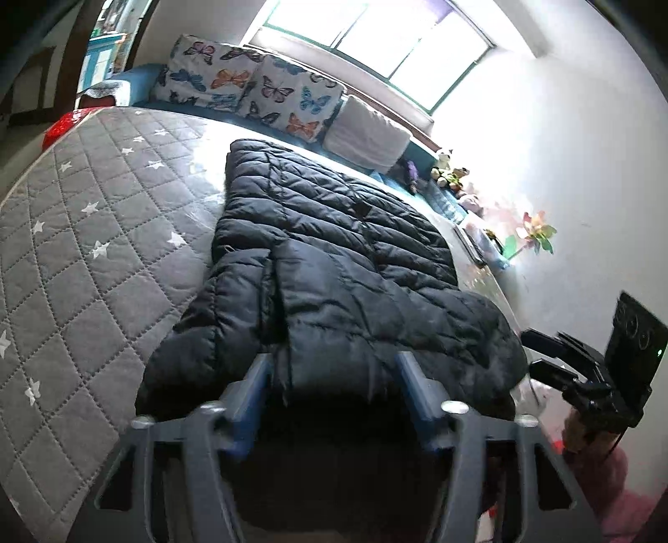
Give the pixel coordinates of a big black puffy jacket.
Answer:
[334, 267]

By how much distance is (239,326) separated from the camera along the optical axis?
17.1 centimetres

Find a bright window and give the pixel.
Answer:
(376, 37)

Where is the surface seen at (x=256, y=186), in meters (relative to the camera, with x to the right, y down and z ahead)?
(-0.112, -0.144, 0.342)

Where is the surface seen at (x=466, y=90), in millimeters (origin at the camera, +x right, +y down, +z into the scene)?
(1778, -2617, 2337)

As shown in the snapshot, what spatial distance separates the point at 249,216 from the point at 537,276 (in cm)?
217.3

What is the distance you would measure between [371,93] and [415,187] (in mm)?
1302

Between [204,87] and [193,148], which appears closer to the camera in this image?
[193,148]

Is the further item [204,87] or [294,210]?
[204,87]

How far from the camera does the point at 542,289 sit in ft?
5.023

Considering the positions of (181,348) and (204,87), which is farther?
(204,87)

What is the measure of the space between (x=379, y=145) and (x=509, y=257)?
1517 millimetres

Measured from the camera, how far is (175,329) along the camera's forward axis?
0.170m

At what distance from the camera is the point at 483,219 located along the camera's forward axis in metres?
2.142

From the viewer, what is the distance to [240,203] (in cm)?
30.6

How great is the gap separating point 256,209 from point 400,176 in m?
2.426

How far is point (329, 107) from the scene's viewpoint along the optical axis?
1675 millimetres

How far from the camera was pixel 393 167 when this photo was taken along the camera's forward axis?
7.588ft

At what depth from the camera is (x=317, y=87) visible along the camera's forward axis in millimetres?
1528
